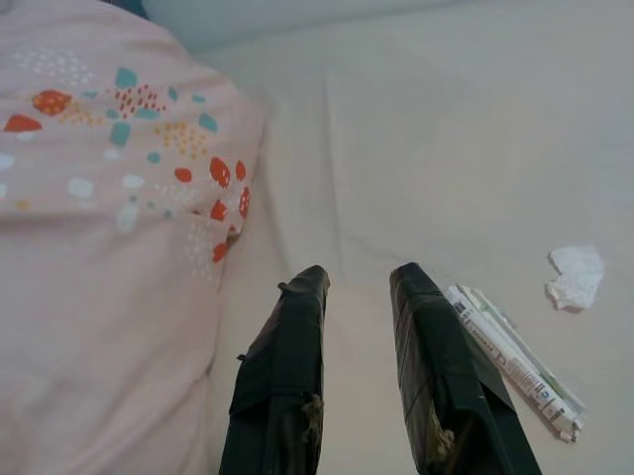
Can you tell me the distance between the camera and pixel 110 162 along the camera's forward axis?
0.374 meters

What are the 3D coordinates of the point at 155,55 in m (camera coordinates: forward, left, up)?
(0.489, 0.197, 0.217)

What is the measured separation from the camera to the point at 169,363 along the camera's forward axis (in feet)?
1.040

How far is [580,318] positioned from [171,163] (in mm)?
397

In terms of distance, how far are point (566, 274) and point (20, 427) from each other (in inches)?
16.67

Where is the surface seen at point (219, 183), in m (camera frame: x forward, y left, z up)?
(0.437, 0.105, 0.054)

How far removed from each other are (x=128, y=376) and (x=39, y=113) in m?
0.259

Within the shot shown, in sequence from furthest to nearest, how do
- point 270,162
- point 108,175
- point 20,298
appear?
point 270,162, point 108,175, point 20,298

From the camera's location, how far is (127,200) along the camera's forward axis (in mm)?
354

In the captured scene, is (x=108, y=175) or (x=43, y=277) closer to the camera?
(x=43, y=277)

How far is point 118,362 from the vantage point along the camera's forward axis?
288mm

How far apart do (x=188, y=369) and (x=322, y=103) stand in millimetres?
454

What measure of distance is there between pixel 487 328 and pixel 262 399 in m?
0.304

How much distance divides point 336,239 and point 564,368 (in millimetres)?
240

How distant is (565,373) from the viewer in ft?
1.019

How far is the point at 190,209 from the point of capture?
386mm

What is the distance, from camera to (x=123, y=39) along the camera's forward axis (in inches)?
18.72

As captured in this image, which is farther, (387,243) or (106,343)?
(387,243)

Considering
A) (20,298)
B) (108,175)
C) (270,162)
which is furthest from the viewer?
(270,162)

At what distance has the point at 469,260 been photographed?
0.389m

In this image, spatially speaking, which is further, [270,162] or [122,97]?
[270,162]

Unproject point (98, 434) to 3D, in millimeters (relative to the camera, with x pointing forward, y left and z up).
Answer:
(261, 141, -131)

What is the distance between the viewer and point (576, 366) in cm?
31.2
